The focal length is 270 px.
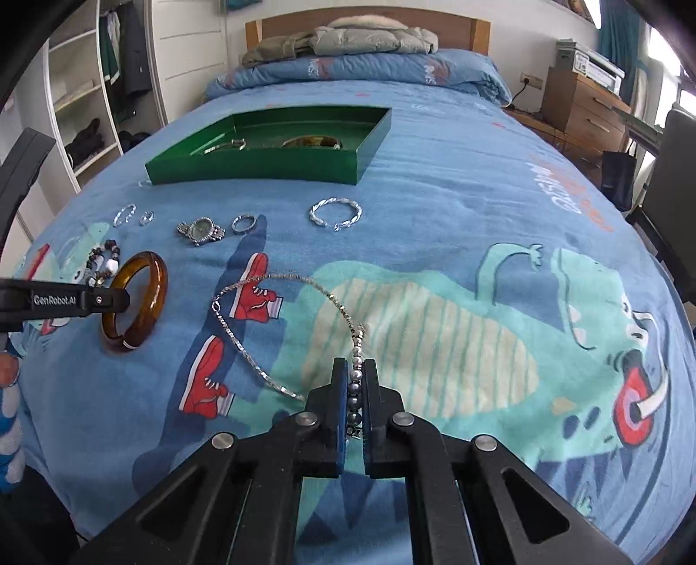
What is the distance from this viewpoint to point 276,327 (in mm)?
142

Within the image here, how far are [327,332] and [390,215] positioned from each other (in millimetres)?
108

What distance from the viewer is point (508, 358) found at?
0.418 feet

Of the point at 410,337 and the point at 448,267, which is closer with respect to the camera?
the point at 410,337

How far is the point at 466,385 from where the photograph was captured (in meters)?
0.12

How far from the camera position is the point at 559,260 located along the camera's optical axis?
16.5cm

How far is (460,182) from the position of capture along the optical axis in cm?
23.9

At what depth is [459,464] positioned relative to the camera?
0.201 feet

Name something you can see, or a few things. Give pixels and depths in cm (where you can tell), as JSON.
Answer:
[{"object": "green tray", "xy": [304, 167], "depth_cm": 22.3}, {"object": "beaded bracelet", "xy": [357, 370]}]

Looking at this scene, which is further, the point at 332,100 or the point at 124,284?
the point at 332,100

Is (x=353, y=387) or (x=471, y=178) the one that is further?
(x=471, y=178)

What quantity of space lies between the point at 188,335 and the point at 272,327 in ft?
0.18

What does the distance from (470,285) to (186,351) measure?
0.17 metres

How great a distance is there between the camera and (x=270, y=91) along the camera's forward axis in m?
0.76

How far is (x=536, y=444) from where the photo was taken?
0.309 feet

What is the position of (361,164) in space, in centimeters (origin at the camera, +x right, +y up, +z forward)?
(0.7, 12.2, 22.6)

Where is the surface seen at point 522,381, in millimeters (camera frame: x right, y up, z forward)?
(91, -46, 120)

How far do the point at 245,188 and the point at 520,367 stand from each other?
26.5 cm
